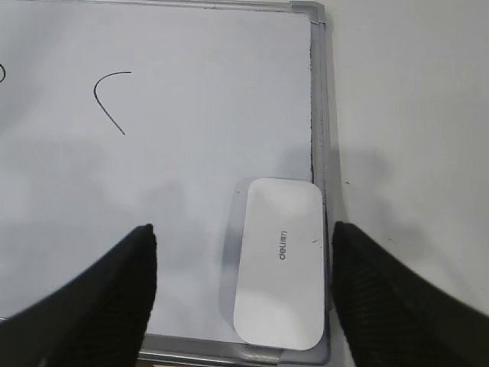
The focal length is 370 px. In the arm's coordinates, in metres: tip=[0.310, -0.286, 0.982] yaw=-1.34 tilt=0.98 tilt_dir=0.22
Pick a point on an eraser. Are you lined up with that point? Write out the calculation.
Eraser: at (280, 261)
Where the gripper would land if lowered vertically: (235, 328)
Gap right in the picture ≈ 0.032 m
Gap up in the picture ≈ 0.043 m
Picture right, in the arm's axes = (cos(yaw), sin(yaw)) = (cos(-1.34), sin(-1.34)) = (0.229, -0.973)
Picture up, in the arm's axes = (-sin(yaw), cos(yaw)) = (0.973, 0.229)
Move = gap right × picture right + gap up × picture up = 0.032 × (0.229, -0.973) + 0.043 × (0.973, 0.229) = (0.049, -0.021) m
Target = tip + move = (0.310, -0.286) + (0.049, -0.021) = (0.359, -0.307) m
Distance to move = √(0.049² + (-0.021)²) = 0.053 m
Lined up (within 0.02 m)? 0.053 ≥ 0.02, so no
